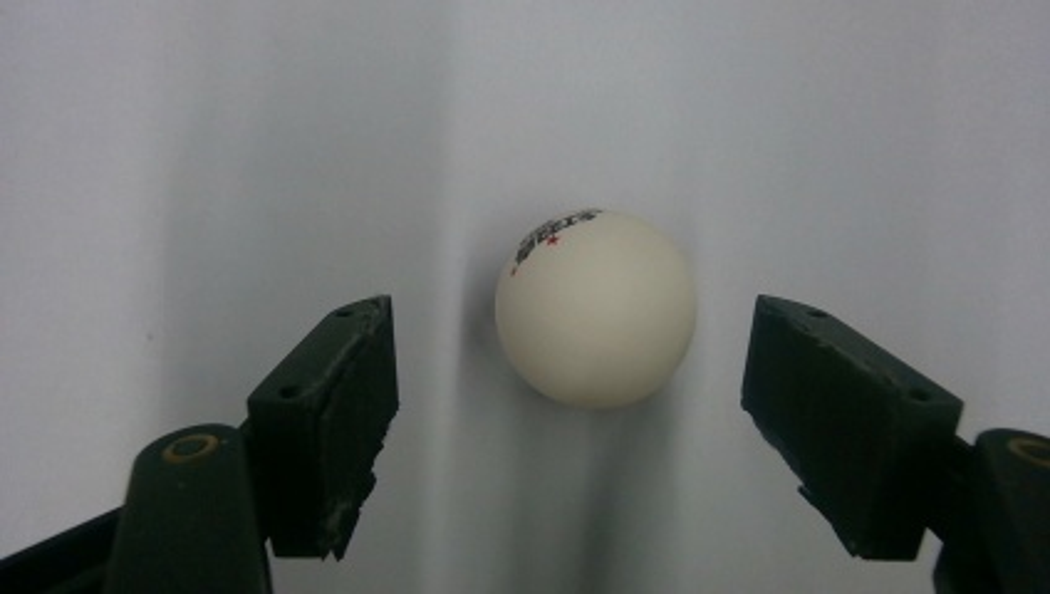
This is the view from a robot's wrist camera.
**Question:** How far from the camera would you say the white ball is?
**Answer:** 0.093m

**Question:** Does the width of the white ball exceed 0.02m?
**Answer:** yes

